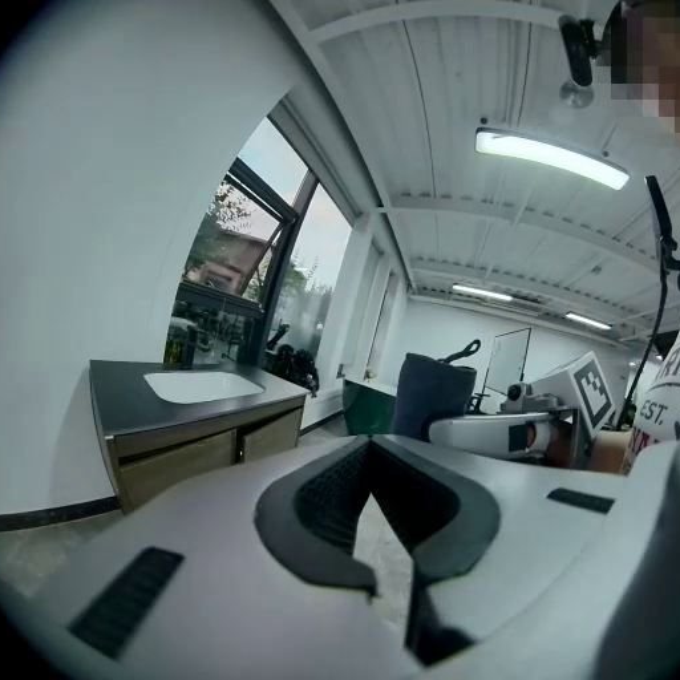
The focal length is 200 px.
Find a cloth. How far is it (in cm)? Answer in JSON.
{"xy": [434, 391], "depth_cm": 14.2}
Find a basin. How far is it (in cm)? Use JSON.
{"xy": [201, 385], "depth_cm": 63.8}
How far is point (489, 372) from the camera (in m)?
3.117
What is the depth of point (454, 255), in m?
3.343
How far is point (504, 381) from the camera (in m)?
2.474
